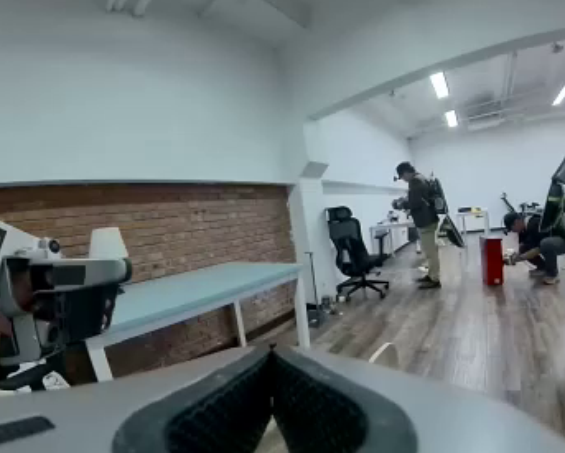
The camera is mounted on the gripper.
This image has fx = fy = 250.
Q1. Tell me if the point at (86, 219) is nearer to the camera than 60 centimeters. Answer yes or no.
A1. no

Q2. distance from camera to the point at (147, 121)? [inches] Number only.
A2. 60.6

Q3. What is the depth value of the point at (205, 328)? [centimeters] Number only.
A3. 184.5

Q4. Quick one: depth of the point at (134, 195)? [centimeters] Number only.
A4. 154.7

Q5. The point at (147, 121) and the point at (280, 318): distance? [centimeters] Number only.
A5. 214.6

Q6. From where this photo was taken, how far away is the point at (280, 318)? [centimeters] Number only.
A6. 247.3

